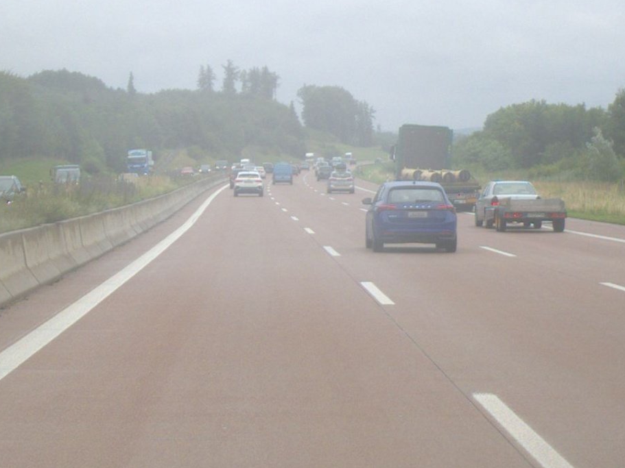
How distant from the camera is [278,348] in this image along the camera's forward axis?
20.8m

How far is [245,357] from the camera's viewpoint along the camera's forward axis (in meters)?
20.1

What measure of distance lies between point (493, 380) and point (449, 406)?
2.20m

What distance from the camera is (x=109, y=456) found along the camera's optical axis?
42.7ft

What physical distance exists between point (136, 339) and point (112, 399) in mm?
6058

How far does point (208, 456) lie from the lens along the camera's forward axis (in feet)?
42.4

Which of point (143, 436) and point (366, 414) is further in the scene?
point (366, 414)

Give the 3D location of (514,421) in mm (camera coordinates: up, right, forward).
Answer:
(-1178, 1278, 14911)

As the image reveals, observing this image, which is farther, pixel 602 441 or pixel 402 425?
pixel 402 425

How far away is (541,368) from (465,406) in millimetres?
3251

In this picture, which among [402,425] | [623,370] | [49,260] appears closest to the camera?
[402,425]

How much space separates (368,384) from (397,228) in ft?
94.0

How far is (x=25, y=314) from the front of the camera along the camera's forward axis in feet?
85.3

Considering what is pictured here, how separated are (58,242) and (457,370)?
16.0 m

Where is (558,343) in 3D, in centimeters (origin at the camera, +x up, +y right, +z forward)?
(-102, 230, 2201)

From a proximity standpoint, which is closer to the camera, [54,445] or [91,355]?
[54,445]

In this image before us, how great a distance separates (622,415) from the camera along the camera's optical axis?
1540 centimetres

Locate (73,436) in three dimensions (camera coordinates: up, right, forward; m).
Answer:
(-1.20, -1.42, 13.97)

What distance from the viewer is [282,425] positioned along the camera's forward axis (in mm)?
14674

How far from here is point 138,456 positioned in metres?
13.0

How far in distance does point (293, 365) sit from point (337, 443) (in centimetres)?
560

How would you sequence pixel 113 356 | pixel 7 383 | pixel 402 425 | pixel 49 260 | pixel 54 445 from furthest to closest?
pixel 49 260 → pixel 113 356 → pixel 7 383 → pixel 402 425 → pixel 54 445

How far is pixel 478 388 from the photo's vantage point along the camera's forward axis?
17.2 metres
